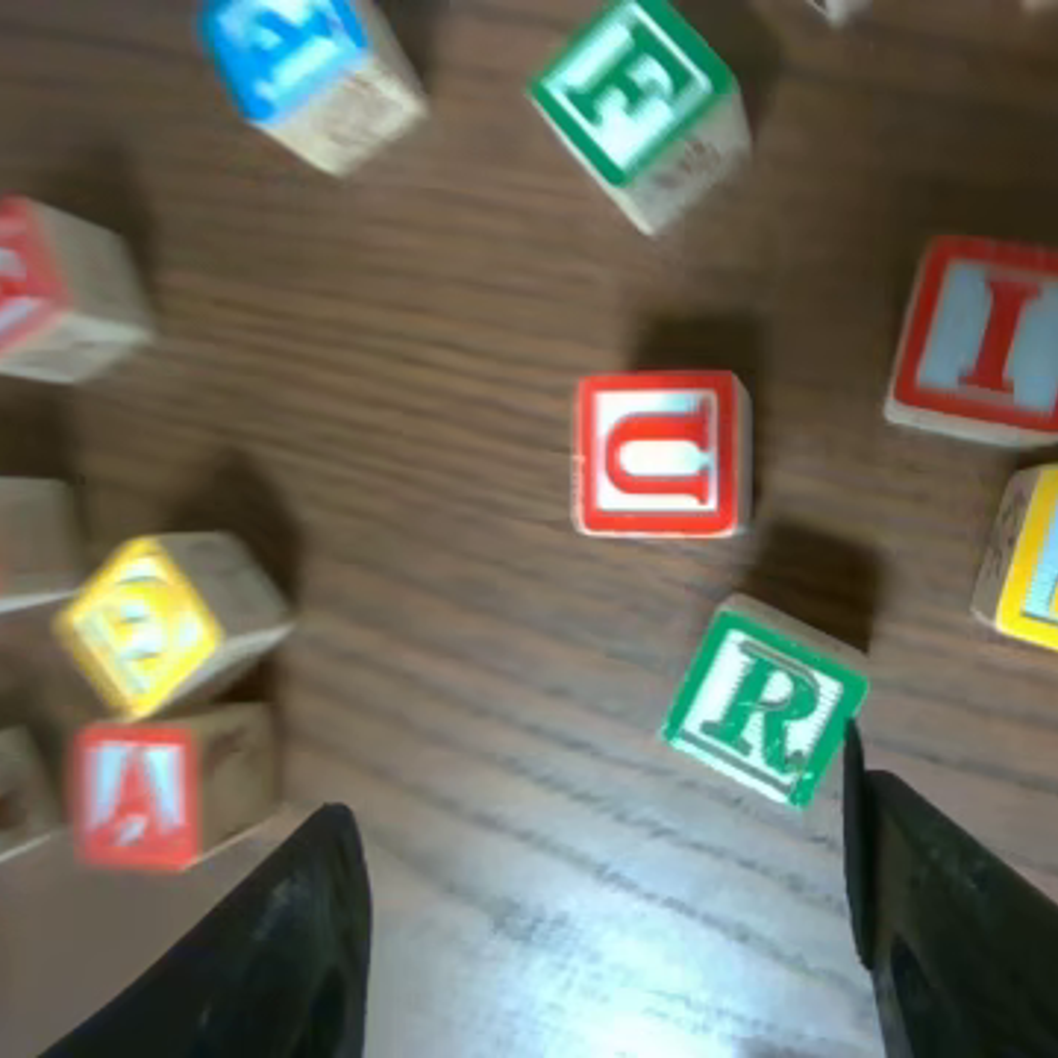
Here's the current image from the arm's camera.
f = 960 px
(1) If the yellow block located at (136, 630) and the green block located at (777, 686) swapped places, would the yellow block located at (136, 630) end up farther right in the picture?
Solution: Yes
(2) To help someone find the yellow block located at (136, 630), should I tell them to look left of the green block located at (777, 686) in the image?
Solution: Yes
